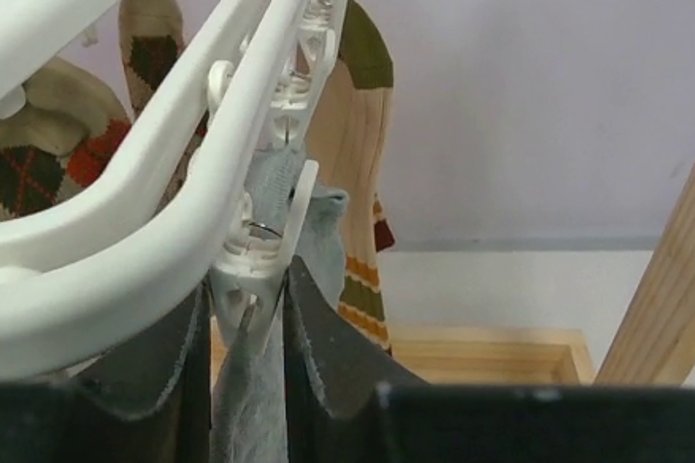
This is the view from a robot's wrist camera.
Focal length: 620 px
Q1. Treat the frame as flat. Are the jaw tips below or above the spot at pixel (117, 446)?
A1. above

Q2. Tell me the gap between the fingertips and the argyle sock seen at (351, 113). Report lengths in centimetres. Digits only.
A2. 22.4

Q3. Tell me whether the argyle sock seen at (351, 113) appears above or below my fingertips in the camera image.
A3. above

